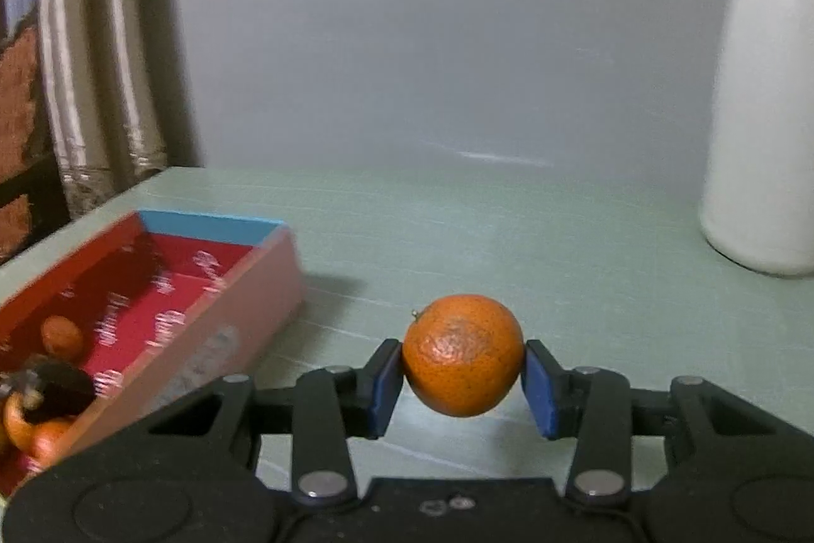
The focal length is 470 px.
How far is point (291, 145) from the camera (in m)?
0.590
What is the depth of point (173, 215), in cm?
31.1
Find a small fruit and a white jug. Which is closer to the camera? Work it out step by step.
Small fruit: pixel (462, 349), depth ≈ 12.2 cm
White jug: pixel (790, 77), depth ≈ 23.4 cm
Depths: 12.2 < 23.4
Answer: small fruit
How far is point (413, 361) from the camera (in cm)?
12.6
